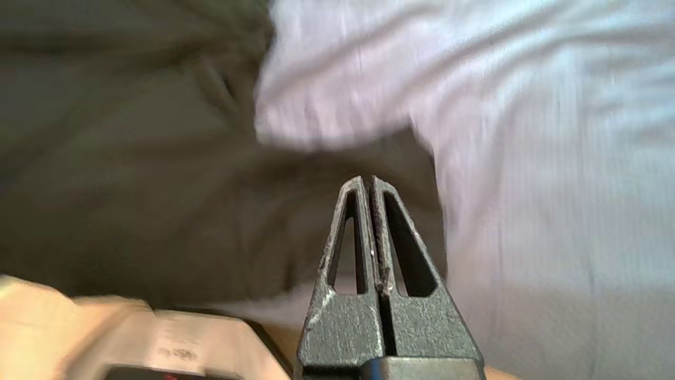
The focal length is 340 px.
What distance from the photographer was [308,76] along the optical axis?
378mm

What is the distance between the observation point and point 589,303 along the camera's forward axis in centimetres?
30.4

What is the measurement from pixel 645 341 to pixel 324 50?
0.421 meters

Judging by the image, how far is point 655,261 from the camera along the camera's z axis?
30.0 cm

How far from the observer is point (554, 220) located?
0.320m

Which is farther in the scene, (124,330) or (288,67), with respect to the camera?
(124,330)

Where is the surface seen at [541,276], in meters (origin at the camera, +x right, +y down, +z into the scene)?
(0.191, 0.079, 0.315)

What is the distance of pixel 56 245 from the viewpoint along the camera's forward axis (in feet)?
1.179

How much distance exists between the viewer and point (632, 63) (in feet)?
1.066

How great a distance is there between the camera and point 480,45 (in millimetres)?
361

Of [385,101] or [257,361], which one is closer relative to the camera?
[385,101]

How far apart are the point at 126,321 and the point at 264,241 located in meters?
0.514

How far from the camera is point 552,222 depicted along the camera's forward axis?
0.321 meters

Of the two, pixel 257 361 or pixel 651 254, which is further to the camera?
pixel 257 361

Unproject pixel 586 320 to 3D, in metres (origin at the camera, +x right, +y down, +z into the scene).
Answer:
(0.224, 0.116, 0.303)

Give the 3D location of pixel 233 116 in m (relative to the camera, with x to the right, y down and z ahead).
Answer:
(-0.116, -0.084, 0.375)

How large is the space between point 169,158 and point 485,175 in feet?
1.037

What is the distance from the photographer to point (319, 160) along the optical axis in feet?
1.101

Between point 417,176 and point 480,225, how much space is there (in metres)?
0.077

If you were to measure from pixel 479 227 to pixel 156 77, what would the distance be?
1.281 feet

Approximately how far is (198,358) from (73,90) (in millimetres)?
463
